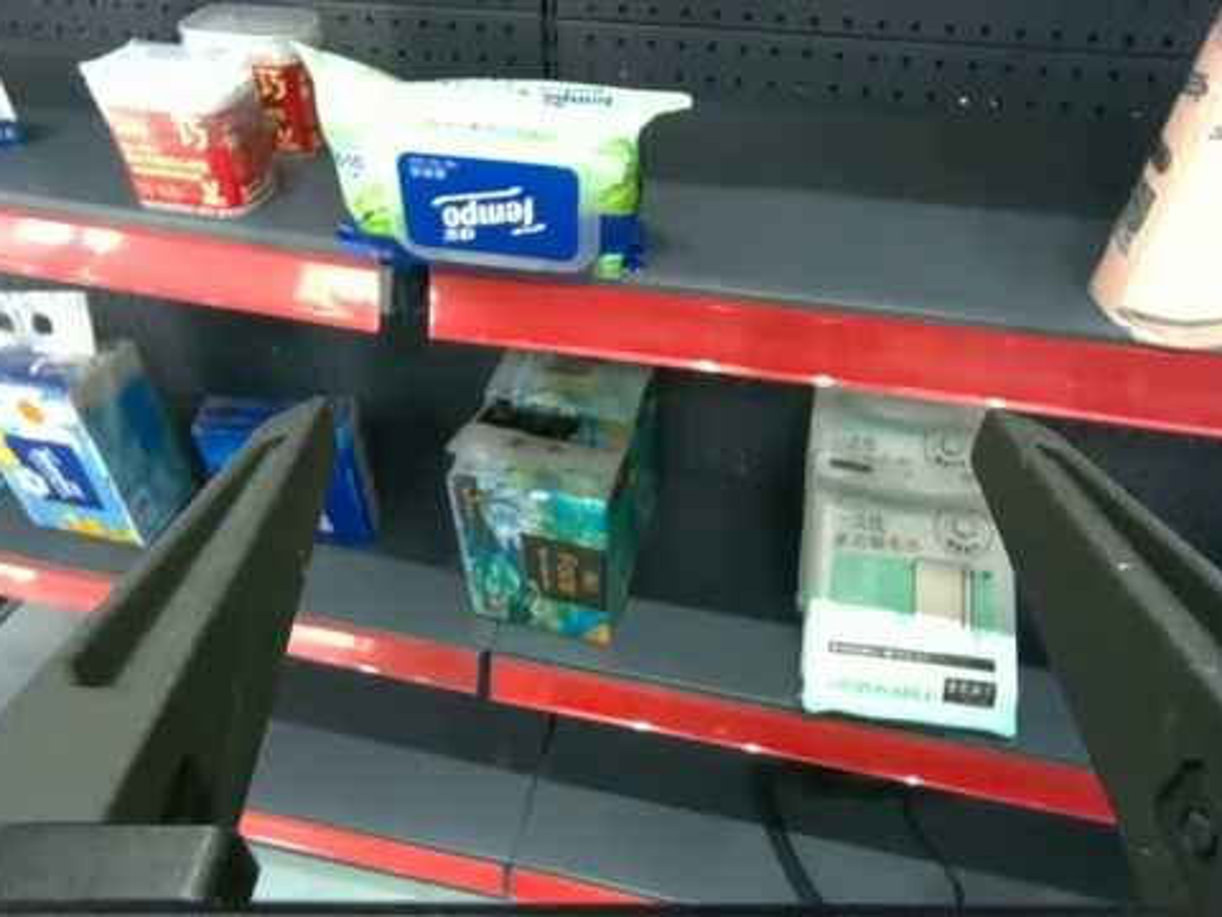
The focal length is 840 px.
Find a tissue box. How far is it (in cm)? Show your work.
Pixel: (64, 411)
Endpoints: (34, 349), (118, 540)
Size in the image = √((118 − 34)² + (540 − 349)²) = 209 px
True size ≈ 18.7 cm
Depth = focal length × true size / size in the image = 840 × 18.7 / 209 = 75.2 cm
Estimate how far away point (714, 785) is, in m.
1.018
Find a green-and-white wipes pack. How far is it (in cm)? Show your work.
Pixel: (487, 164)
Endpoints: (472, 263), (494, 81)
Size in the image = √((494 − 472)² + (263 − 81)²) = 183 px
True size ≈ 9.2 cm
Depth = focal length × true size / size in the image = 840 × 9.2 / 183 = 42.2 cm
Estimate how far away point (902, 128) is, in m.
0.626
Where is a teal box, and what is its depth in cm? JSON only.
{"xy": [551, 482], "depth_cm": 63.8}
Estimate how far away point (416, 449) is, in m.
0.954
